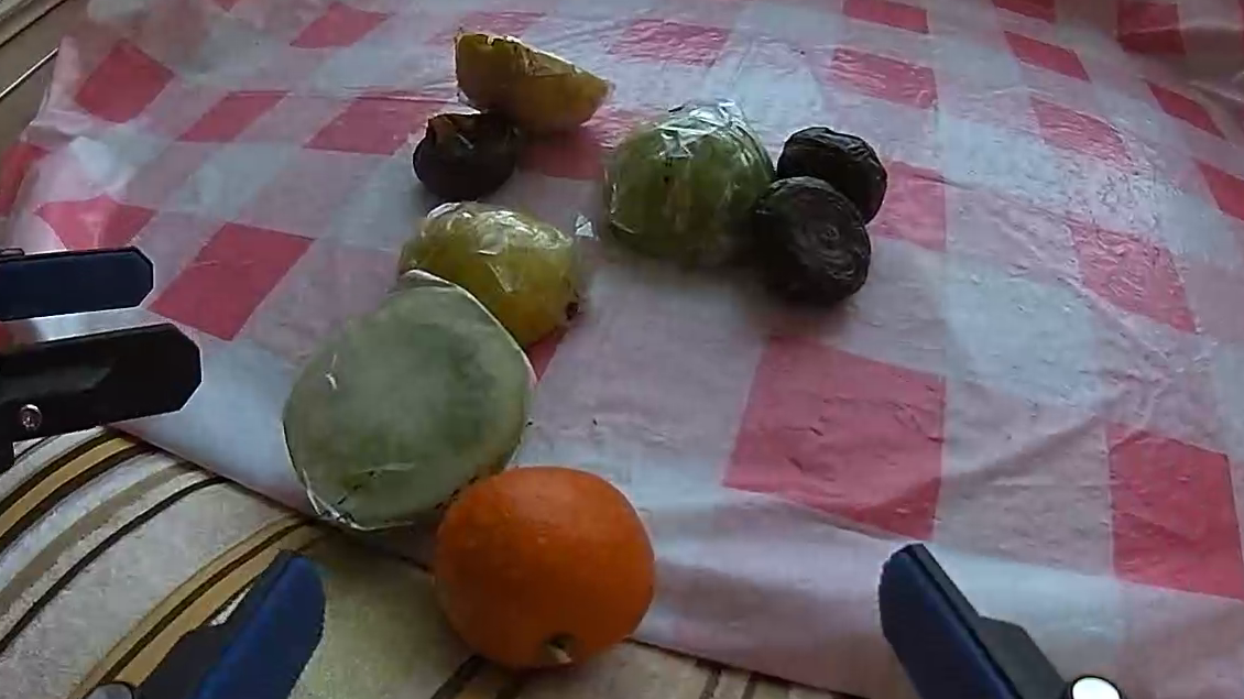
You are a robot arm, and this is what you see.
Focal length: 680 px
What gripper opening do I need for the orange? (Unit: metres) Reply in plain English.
The orange: about 0.044 m.

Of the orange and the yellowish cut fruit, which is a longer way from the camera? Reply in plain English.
Probably the yellowish cut fruit.

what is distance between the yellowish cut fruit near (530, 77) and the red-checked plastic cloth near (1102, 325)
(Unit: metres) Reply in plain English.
It's about 0.226 m.

